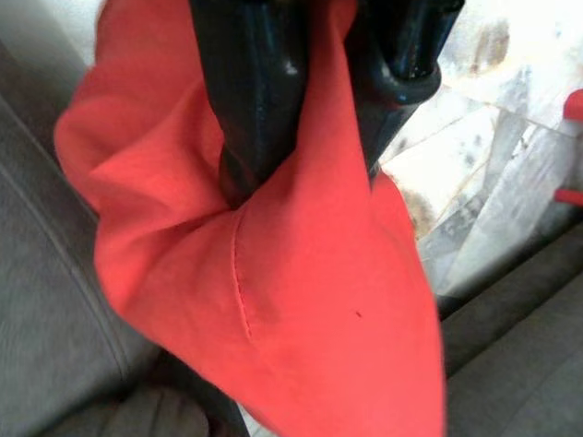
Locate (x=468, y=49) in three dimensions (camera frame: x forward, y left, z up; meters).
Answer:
(0.763, -0.375, 0.360)

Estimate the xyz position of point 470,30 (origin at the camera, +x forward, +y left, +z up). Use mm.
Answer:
(747, -374, 391)

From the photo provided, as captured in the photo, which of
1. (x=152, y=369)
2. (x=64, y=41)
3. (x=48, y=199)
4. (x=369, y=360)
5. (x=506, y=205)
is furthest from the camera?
(x=506, y=205)

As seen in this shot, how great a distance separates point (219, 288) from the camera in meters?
0.073

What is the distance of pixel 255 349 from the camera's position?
73 mm

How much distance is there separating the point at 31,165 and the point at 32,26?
0.381m

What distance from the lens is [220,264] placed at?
73 millimetres

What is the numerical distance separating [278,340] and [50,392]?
0.674ft

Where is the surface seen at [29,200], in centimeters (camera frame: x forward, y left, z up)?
(20.0, 14.5, 1.0)

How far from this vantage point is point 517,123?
0.910 metres

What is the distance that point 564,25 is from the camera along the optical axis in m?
0.847

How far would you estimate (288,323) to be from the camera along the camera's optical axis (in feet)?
0.220

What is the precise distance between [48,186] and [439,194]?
0.852 m

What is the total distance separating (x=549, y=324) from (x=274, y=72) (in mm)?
1018

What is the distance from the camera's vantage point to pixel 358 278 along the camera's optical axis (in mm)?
67

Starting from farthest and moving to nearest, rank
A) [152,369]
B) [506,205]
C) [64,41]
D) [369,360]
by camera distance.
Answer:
[506,205], [64,41], [152,369], [369,360]

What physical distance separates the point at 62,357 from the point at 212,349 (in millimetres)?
180

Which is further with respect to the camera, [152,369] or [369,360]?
[152,369]

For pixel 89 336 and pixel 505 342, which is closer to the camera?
pixel 89 336

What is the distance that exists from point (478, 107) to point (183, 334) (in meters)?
0.927

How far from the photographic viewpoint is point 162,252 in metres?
0.098

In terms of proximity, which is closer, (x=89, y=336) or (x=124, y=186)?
(x=124, y=186)

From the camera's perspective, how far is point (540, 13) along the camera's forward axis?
0.806 metres
